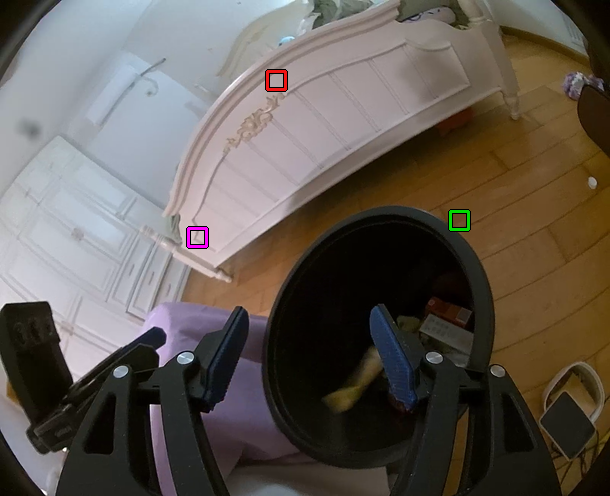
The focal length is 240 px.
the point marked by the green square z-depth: 62.9 centimetres
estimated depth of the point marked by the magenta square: 122.3 centimetres
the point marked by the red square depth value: 60.4 centimetres
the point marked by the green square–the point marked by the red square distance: 73.8 centimetres
